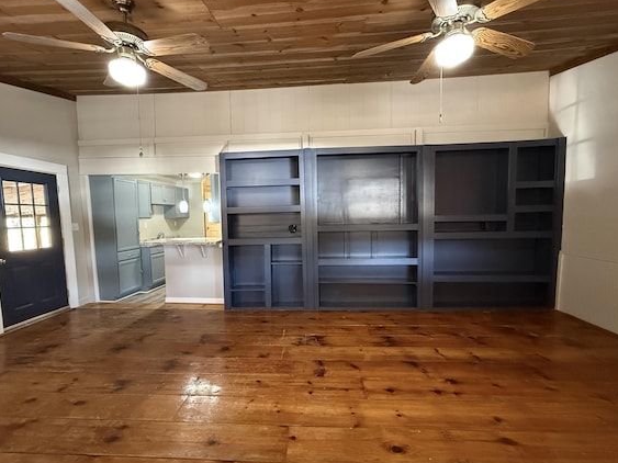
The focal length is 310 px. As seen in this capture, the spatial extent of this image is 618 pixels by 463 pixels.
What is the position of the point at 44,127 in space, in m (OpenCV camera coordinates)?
(-3.44, -1.34, 3.94)

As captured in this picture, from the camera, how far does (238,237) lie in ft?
13.7

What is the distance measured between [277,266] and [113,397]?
2415 millimetres

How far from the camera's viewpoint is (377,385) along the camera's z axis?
2.28 m

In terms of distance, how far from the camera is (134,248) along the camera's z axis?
214 inches

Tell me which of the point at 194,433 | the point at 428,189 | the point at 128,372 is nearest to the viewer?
the point at 194,433

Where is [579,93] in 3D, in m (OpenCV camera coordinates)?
(3.03, -1.55, 3.66)

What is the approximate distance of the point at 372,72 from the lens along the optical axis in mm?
3887

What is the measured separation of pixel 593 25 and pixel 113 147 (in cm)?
558

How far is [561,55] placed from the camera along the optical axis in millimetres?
3576

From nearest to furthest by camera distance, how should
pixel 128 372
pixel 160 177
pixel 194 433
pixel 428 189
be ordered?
pixel 194 433
pixel 128 372
pixel 428 189
pixel 160 177

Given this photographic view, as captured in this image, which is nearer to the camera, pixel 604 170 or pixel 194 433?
pixel 194 433

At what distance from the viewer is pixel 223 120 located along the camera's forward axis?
4.33 m

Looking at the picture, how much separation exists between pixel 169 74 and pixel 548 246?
4.57 m

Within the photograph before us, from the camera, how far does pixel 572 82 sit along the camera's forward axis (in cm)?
374

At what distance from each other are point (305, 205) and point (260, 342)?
1739mm

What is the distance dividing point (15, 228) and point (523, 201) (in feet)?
20.3

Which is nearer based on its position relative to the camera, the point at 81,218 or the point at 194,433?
the point at 194,433

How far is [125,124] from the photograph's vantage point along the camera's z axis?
4.38 m

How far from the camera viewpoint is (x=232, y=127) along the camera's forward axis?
4.32 metres

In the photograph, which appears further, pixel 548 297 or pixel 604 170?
pixel 548 297

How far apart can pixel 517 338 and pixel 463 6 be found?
9.47ft

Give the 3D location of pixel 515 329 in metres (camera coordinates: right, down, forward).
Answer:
(2.13, 1.02, 3.33)
